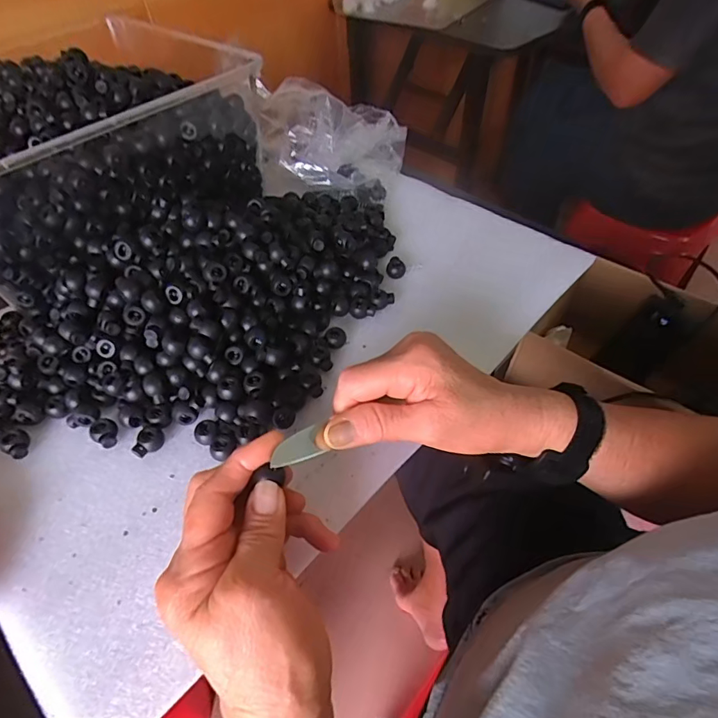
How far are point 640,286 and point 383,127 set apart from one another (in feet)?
1.47

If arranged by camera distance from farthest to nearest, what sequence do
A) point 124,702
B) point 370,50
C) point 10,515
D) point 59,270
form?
point 370,50 → point 59,270 → point 10,515 → point 124,702

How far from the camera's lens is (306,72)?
115.3cm

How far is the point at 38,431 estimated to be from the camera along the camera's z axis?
1.126 ft

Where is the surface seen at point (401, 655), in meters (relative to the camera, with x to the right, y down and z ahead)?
(0.084, 0.585, 0.894)

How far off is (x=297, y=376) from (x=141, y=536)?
147 mm

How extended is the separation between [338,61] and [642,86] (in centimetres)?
65.1

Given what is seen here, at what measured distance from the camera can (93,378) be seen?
35.3 cm

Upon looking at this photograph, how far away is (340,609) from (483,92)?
1162 mm

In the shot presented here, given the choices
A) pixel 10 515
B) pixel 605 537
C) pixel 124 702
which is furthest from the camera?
pixel 605 537

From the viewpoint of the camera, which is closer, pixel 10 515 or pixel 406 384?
pixel 406 384

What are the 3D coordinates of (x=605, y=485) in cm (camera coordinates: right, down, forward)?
(17.4, 8.9, 32.3)

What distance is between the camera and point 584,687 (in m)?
0.22

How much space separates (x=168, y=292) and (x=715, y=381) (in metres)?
0.74

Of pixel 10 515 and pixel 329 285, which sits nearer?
pixel 10 515

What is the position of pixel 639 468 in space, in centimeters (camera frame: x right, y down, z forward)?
(19.0, 7.5, 31.1)

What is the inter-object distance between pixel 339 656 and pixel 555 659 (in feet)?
2.50

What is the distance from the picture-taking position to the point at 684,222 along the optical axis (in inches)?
41.35

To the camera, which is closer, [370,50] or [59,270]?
[59,270]

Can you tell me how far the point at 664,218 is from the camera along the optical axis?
1.08 metres

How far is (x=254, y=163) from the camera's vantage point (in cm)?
45.8

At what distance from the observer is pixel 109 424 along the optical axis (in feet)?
1.10

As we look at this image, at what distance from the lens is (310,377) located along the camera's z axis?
35.3cm
